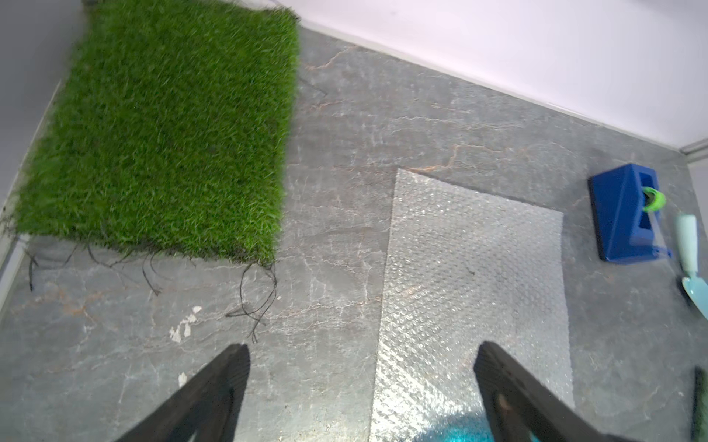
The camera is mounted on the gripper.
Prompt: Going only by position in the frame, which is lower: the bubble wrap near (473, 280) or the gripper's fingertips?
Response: the gripper's fingertips

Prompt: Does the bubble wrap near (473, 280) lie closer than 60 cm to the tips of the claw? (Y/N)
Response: Y

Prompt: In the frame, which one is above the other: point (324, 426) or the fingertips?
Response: the fingertips

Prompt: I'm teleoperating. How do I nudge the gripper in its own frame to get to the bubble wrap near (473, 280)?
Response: right 17.3 cm, down 15.3 cm, forward 22.4 cm

